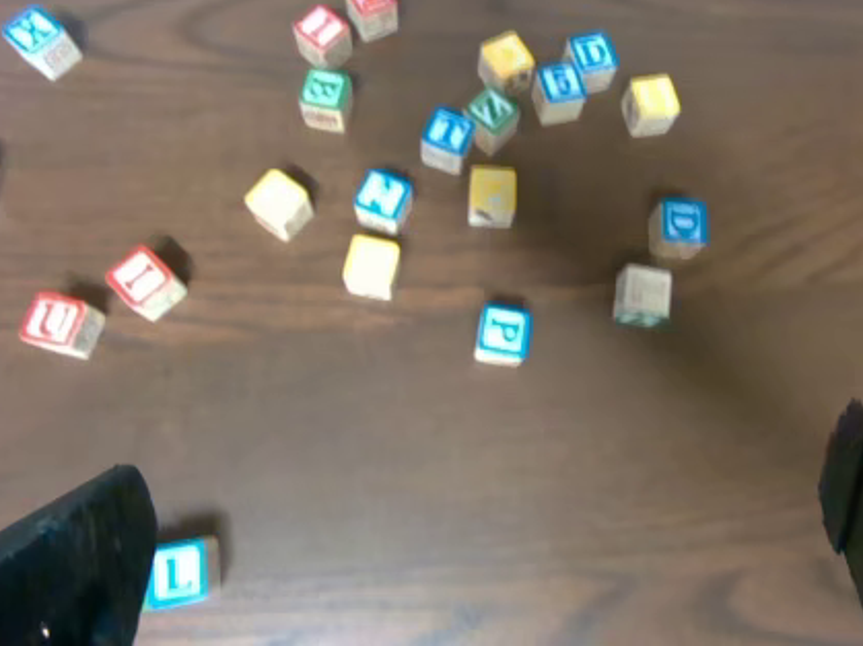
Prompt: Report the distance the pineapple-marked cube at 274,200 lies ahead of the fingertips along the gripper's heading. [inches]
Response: 13.5in.

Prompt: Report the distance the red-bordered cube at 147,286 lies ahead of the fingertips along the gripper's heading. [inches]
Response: 11.7in.

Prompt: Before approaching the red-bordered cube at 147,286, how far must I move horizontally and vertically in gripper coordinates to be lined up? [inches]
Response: Shift 8.1in left and 4.2in down.

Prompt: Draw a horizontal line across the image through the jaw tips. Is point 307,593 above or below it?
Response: In the image, point 307,593 is below the jaw tips.

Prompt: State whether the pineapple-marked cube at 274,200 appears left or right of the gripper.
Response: My answer: left.

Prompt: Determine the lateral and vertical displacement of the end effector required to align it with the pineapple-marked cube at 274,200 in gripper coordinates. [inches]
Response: Shift 5.3in left and 2.6in down.

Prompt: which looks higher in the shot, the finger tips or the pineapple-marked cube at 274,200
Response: In the shot, the pineapple-marked cube at 274,200 appears higher than the finger tips.

